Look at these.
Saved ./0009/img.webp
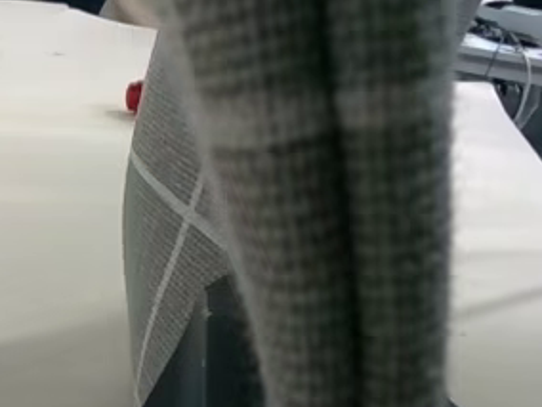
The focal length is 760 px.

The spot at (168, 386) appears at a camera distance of 7.1 cm.
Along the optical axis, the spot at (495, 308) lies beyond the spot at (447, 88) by 22.2 cm.
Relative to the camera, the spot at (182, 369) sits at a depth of 7.2 cm.
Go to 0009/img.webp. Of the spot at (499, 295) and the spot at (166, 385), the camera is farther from the spot at (499, 295).
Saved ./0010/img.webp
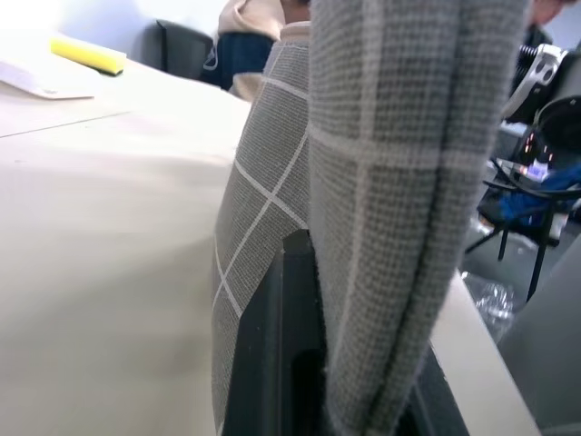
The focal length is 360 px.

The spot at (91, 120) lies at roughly 38.1 cm from the camera.
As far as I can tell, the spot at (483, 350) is 25.7 cm from the camera.
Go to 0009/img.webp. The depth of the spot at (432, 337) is 6.1 cm.
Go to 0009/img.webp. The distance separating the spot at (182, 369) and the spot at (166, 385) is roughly 0.2 cm.
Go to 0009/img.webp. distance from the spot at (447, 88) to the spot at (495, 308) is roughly 23.7 cm
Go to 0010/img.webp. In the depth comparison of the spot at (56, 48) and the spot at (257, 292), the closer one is the spot at (257, 292).
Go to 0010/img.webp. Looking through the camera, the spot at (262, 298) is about 6.7 cm away.
